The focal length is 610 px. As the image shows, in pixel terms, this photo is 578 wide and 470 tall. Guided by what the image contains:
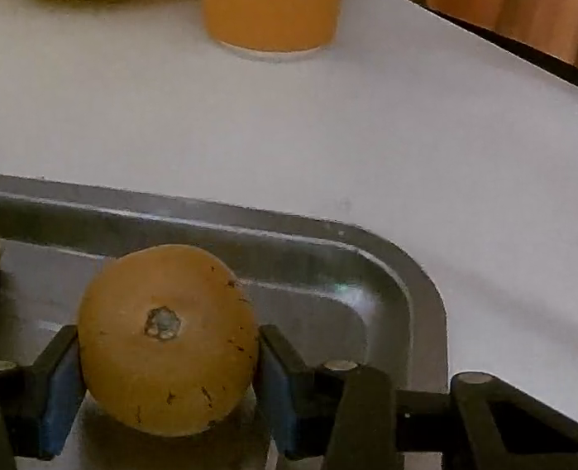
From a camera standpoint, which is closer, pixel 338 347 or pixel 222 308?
pixel 222 308

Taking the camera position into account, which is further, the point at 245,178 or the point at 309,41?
the point at 309,41

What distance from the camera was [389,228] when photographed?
0.802ft

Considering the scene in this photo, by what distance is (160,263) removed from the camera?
0.426 ft

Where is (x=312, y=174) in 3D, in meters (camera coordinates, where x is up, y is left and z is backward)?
(0.026, -0.010, -0.262)

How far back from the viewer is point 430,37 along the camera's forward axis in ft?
1.237

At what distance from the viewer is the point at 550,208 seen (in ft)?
0.879

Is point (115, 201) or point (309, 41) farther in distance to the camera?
point (309, 41)

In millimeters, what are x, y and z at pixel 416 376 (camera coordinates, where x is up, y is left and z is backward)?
(-39, -36, -168)

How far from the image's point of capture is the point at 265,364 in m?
0.127

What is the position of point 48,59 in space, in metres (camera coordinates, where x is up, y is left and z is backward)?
(0.096, 0.129, -0.309)

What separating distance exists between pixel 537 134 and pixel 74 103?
9.49 inches

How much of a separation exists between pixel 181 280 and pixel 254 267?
0.080 meters

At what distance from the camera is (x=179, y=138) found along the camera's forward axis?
0.887 feet

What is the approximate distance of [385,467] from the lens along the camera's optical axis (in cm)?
7.1

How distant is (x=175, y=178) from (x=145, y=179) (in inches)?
0.48

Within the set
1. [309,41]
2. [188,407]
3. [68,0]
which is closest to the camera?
[188,407]

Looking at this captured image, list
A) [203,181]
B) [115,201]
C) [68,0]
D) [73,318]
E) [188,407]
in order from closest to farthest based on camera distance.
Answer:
[188,407]
[73,318]
[115,201]
[203,181]
[68,0]

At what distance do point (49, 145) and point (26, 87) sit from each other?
0.176 feet

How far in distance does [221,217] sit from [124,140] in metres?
0.082

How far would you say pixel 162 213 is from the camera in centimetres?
20.8

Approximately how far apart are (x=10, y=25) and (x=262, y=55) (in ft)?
0.522

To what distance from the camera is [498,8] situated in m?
0.596
